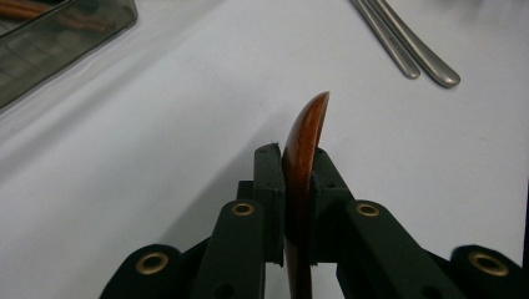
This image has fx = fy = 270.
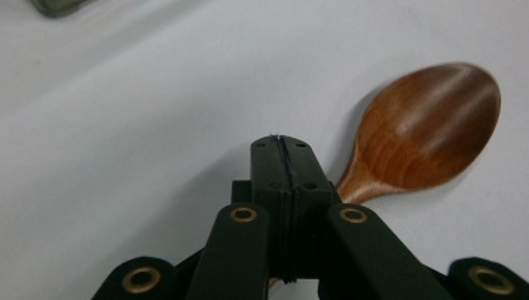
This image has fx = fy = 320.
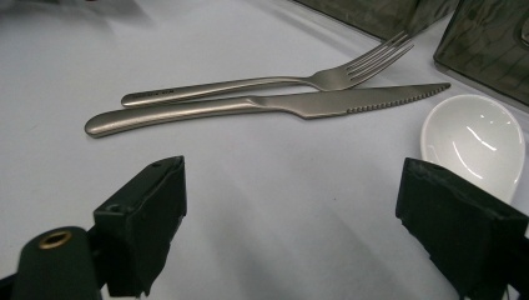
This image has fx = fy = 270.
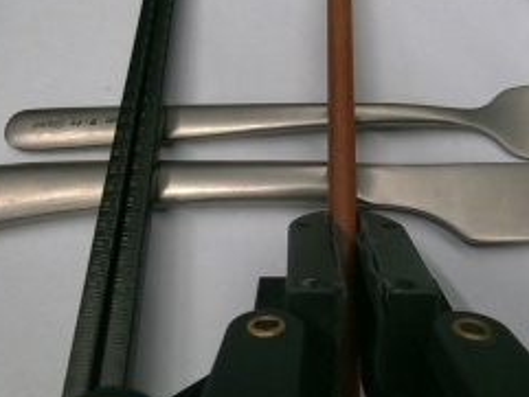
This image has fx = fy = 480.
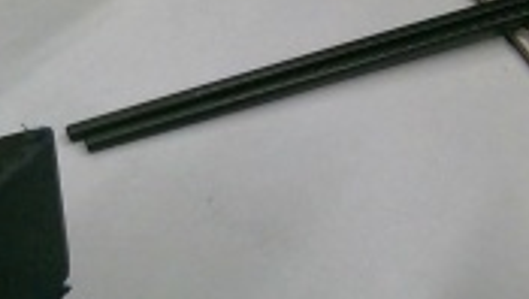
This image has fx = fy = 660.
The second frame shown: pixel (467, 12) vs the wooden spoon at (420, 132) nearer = wooden spoon at (420, 132)
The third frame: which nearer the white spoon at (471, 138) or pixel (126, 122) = white spoon at (471, 138)
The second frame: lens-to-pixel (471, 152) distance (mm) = 124
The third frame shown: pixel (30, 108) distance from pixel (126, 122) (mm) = 86
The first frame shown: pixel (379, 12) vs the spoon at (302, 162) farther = pixel (379, 12)
